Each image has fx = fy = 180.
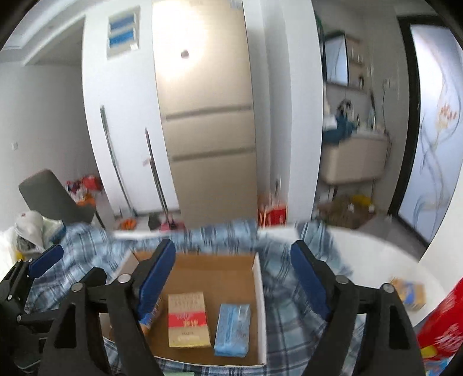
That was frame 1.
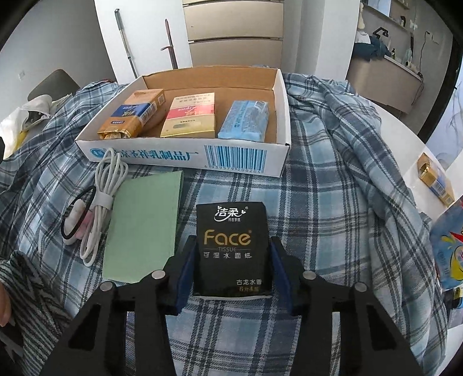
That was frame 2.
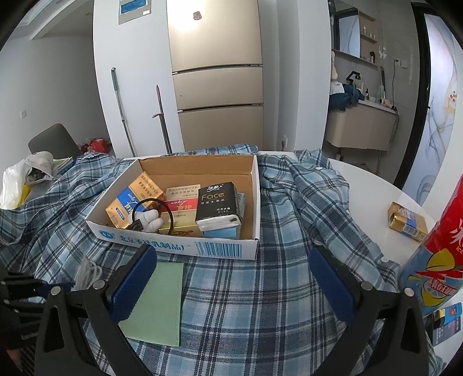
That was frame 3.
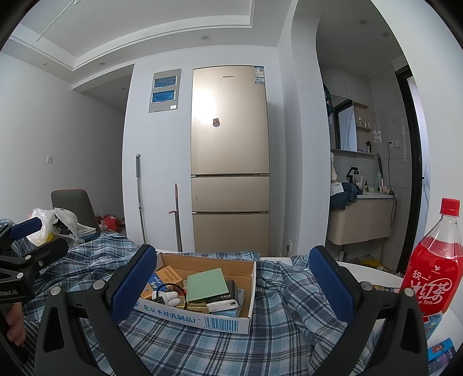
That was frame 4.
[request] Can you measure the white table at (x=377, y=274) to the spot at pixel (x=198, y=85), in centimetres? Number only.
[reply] 139.4
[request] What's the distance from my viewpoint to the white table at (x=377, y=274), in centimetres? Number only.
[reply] 30.3
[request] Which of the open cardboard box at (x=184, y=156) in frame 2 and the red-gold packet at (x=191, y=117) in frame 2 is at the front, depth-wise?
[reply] open cardboard box
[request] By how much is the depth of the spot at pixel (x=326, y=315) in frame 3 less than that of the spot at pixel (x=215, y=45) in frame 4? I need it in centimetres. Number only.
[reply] 145.7
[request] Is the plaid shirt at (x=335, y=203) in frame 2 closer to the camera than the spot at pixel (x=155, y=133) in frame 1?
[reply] Yes.
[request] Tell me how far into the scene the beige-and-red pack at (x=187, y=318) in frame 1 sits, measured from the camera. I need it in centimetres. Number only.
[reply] 19.7
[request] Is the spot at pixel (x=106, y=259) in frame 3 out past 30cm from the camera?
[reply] No.
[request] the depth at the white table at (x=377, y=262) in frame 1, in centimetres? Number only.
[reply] 26.0
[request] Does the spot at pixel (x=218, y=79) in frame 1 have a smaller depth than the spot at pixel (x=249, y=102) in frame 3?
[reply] Yes.
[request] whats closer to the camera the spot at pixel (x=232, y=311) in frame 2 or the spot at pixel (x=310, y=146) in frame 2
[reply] spot at pixel (x=232, y=311) in frame 2
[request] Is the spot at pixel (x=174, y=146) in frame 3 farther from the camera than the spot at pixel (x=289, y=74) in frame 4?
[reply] Yes.
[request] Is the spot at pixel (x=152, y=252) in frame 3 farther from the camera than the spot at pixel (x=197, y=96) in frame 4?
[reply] No.
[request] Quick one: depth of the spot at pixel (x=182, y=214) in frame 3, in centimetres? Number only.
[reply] 22.7
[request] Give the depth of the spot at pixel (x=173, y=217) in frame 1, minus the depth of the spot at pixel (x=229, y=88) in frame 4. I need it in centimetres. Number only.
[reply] 48.8
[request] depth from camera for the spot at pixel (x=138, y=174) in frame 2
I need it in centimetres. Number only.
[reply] 16.9
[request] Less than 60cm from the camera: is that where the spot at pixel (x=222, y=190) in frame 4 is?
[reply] No.
